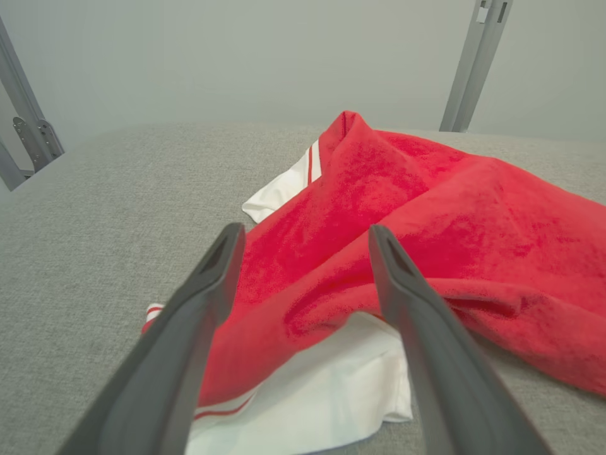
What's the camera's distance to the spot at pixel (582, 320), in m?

0.151 m

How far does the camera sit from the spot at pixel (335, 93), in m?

0.666 m

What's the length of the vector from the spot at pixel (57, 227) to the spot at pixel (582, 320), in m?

0.351 m

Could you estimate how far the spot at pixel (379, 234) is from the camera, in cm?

10.0 cm

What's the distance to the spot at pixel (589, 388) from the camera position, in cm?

15.2 cm

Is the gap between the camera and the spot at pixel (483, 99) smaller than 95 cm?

yes

